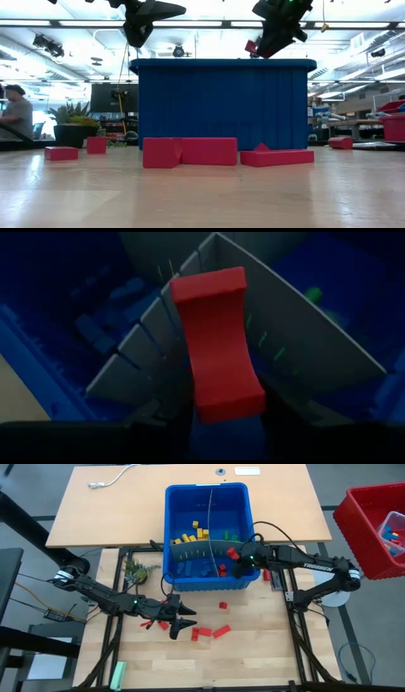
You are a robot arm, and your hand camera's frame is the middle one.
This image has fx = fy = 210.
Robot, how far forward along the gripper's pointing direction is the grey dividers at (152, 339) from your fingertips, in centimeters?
The grey dividers at (152, 339) is 10.5 cm ahead.

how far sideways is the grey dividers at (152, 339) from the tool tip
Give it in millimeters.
64 mm to the left, roughly.

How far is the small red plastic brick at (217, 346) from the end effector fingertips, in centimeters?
Roughly 2.2 cm.

